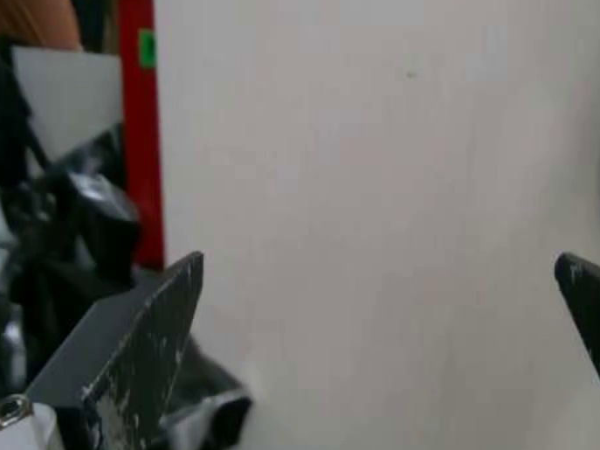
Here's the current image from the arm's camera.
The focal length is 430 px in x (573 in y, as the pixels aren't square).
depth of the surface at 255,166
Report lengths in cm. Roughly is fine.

Around 47 centimetres.

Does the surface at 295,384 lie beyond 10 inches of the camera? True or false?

True

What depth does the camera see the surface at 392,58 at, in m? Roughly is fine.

Roughly 0.40 metres.

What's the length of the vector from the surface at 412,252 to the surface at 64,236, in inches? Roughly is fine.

My estimate is 20 inches.

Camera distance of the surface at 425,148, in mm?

It's 400 millimetres away.

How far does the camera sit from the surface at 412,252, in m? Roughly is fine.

Somewhere near 0.42 metres.

